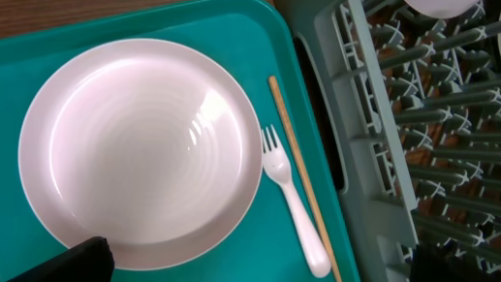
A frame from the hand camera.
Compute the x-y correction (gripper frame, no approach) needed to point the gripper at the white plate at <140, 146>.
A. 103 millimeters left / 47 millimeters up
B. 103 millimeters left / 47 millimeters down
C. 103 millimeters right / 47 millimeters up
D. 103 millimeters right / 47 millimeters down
B.

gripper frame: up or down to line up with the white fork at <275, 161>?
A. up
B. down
B.

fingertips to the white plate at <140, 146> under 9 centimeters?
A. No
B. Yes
A.

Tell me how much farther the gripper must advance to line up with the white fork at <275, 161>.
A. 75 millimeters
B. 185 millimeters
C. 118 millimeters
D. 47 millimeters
B.

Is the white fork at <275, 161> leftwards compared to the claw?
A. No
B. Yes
A.

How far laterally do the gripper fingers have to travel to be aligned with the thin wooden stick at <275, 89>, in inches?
0.5 inches right

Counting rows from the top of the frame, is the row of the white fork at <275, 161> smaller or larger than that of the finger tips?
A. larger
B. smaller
B.

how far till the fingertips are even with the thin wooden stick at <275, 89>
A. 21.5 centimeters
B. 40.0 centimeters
A.

